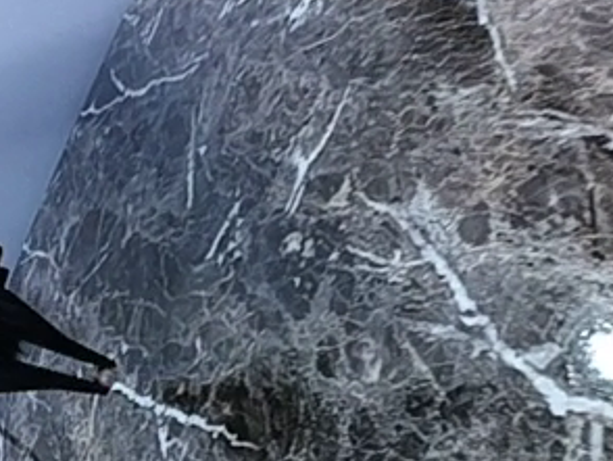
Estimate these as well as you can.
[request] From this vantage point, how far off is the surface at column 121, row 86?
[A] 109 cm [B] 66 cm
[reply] [B] 66 cm
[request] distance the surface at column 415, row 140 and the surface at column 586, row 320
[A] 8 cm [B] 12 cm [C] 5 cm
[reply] [B] 12 cm
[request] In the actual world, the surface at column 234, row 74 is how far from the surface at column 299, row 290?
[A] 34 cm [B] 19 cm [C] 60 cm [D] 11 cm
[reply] [B] 19 cm
